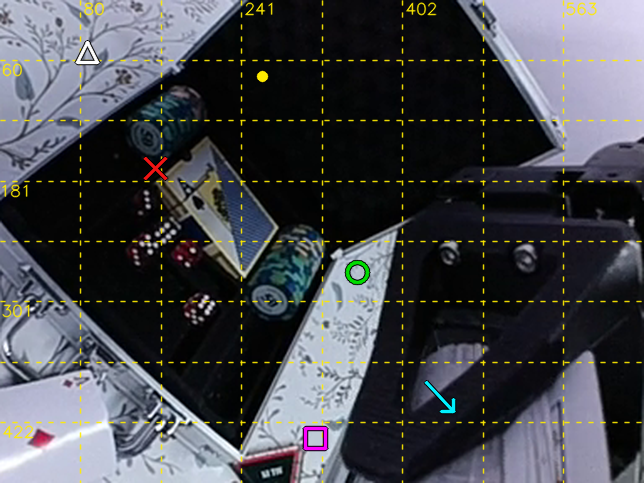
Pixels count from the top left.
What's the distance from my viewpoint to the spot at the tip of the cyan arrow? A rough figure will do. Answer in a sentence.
The depth of the spot at the tip of the cyan arrow is 4 in.
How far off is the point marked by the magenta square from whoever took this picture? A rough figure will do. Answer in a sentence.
The point marked by the magenta square sits 16 in from the camera.
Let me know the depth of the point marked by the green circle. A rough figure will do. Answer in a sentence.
From the viewpoint of this photo, the point marked by the green circle is 22 in away.
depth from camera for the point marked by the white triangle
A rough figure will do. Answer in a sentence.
Looking through the camera, the point marked by the white triangle is about 16 in away.
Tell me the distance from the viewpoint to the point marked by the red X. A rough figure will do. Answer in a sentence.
Looking through the camera, the point marked by the red X is about 15 in away.
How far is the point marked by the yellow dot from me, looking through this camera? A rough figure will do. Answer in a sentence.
Looking through the camera, the point marked by the yellow dot is about 16 in away.
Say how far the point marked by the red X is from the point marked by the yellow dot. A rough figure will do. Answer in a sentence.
The point marked by the red X and the point marked by the yellow dot are 4 in apart.
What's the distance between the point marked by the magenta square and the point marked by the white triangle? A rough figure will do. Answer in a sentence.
Measured point to point, the point marked by the magenta square and the point marked by the white triangle are 13 in apart.
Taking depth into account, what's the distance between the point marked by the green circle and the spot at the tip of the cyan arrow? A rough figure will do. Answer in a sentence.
The distance of the point marked by the green circle from the spot at the tip of the cyan arrow is about 18 in.
